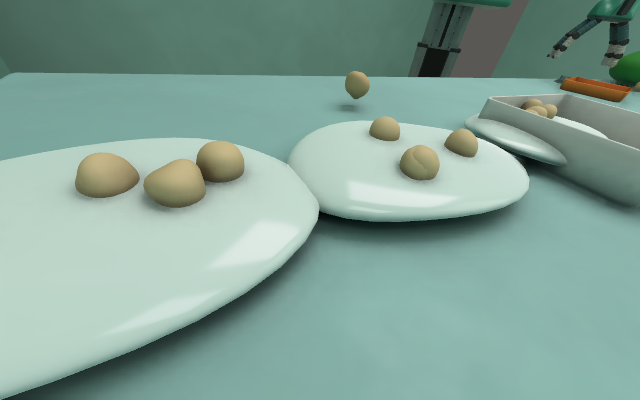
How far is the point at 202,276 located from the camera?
0.292ft

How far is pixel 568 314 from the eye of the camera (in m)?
0.118

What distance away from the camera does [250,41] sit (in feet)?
5.709

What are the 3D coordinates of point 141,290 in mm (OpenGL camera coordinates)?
(-60, -31, -81)

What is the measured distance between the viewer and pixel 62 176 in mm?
113

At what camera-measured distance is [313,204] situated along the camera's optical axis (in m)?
0.134

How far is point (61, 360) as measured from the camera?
2.67 inches

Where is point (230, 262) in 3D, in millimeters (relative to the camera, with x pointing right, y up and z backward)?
(-35, -25, -95)

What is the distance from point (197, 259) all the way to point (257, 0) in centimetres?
208.3

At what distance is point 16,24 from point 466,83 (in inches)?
83.98

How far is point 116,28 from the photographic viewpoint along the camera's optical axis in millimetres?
1410

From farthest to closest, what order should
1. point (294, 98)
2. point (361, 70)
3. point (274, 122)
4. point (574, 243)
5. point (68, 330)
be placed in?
point (361, 70), point (294, 98), point (274, 122), point (574, 243), point (68, 330)

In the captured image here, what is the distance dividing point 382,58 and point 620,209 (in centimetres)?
251.3

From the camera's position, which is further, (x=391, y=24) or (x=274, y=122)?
(x=391, y=24)

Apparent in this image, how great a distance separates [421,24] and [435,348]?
289.9 cm

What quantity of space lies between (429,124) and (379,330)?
29.0 cm

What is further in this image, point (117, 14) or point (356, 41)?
point (356, 41)

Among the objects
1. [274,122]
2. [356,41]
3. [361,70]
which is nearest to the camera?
[274,122]

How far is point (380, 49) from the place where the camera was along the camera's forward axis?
222.5 centimetres

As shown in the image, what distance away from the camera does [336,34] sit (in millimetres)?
1974

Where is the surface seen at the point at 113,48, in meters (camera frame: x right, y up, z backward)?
(-1.249, 0.916, -1.453)

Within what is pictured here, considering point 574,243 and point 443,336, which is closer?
point 443,336

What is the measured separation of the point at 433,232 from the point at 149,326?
0.491ft
